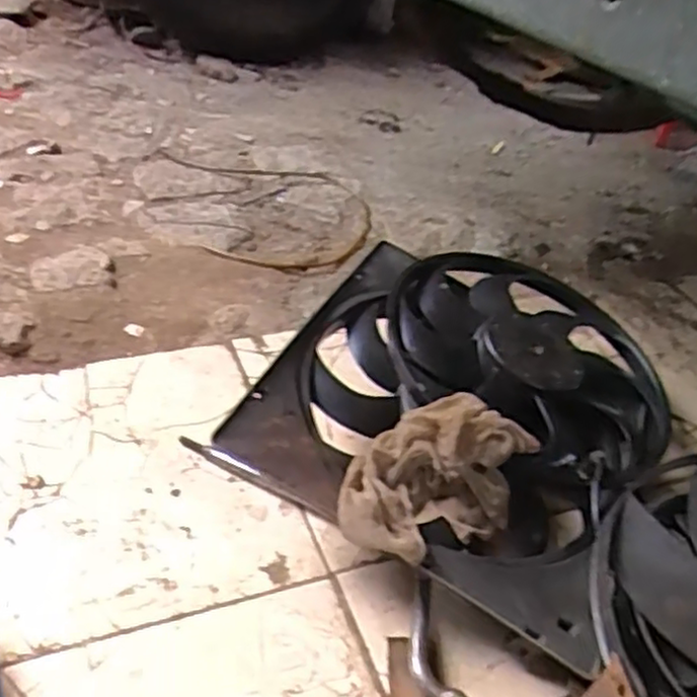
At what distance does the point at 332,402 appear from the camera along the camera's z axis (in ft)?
2.672

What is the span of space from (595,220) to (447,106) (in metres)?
0.472

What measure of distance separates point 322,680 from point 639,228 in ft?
3.007

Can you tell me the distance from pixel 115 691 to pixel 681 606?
50.4cm

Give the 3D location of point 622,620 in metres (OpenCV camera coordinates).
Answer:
(0.257, 0.255, 0.688)

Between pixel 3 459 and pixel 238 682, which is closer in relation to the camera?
pixel 238 682

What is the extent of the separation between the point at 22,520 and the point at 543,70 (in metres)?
1.485

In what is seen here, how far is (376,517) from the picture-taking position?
659mm

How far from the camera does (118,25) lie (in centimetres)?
158.8

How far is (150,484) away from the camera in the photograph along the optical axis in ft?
2.650

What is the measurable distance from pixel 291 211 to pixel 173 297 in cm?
29.9

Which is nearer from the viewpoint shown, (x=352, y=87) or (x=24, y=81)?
(x=24, y=81)

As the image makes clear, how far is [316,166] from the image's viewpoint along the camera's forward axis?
4.330 feet

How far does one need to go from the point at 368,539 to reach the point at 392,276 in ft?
1.254

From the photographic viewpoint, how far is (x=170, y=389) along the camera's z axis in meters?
0.915

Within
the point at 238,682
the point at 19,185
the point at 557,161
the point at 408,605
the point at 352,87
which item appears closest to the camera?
the point at 238,682

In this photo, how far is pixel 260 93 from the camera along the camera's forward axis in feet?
5.058

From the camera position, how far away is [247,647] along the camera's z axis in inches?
26.62

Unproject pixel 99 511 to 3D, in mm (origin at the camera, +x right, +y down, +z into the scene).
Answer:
(-260, 170, 767)

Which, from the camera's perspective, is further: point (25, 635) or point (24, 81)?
point (24, 81)

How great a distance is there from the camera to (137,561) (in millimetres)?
733

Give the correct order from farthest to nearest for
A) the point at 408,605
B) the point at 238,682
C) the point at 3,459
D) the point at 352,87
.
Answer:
the point at 352,87, the point at 3,459, the point at 408,605, the point at 238,682

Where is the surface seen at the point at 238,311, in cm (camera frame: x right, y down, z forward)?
(-15.6, -5.2, 104.1)
